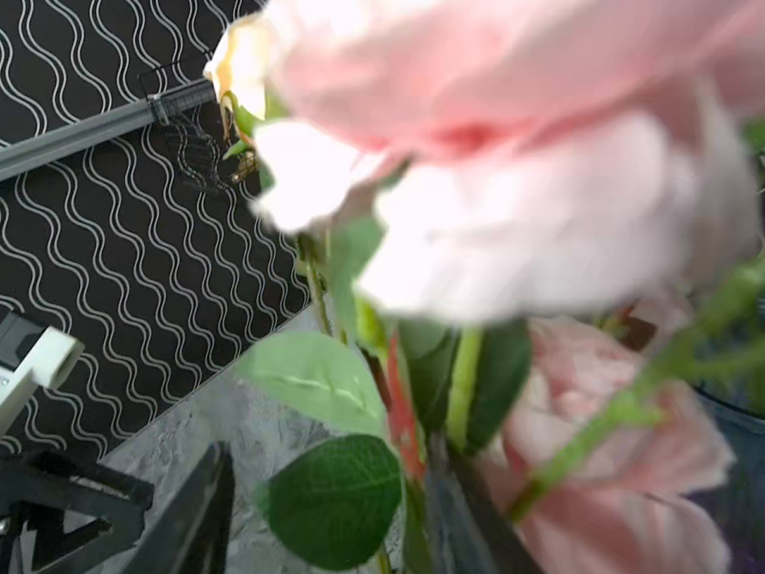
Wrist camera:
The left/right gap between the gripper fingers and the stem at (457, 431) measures 2.7 centimeters to the right.
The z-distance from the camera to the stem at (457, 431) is 9.4 centimeters.
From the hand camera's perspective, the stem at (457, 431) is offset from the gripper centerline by 0.7 centimeters up.
